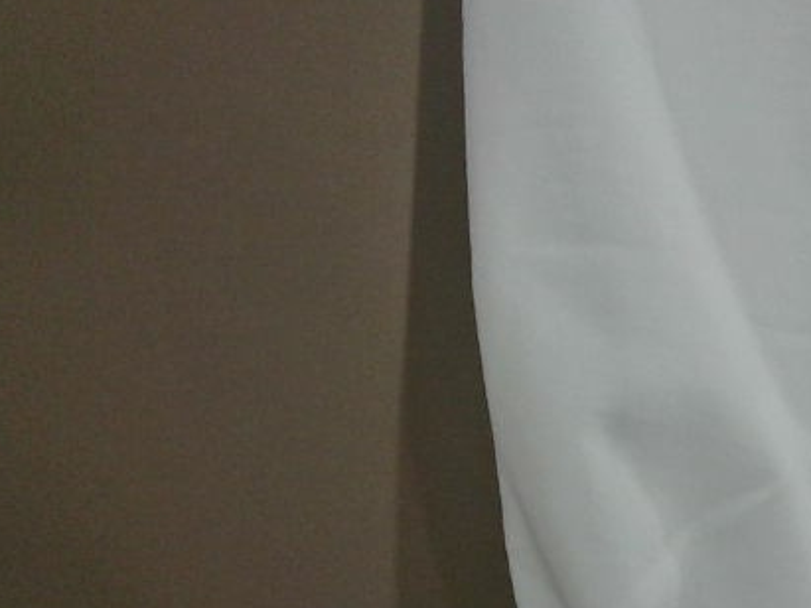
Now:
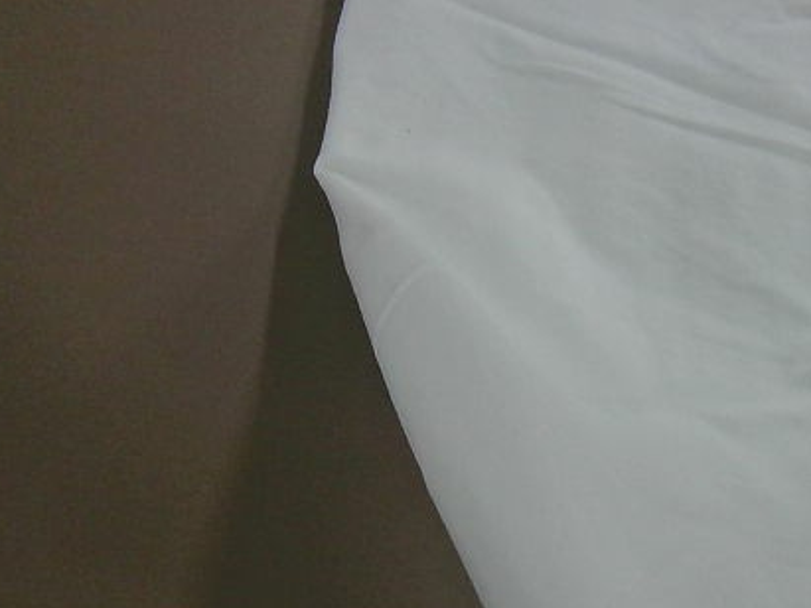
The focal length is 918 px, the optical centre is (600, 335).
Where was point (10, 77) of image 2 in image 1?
[137, 65]
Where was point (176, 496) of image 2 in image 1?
out of view
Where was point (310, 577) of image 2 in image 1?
out of view
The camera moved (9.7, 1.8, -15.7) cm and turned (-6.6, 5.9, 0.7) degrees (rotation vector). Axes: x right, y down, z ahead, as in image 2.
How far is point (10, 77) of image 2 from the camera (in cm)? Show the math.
In image 1: (137, 65)
Lens distortion: small
Without the rotation = (137, 65) rotated by (6.6, -5.9, -0.7) degrees = (-17, -69)
Disparity in y = -69 − 77 = -146 px
Pixels from centre = -69 − 335 = -404 px
Depth = (focal length × move down − pixels from centre × move ahead) / disparity = (918 × 1.8 − (-404) × (-15.7)) / (-146) = (1652.4 − 6342.8) / (-146) = -4690.4 / (-146) = 32.1 cm
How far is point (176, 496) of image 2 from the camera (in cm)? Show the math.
In image 1: out of view, so can't triangulate
Depth ≈ 31.8 cm
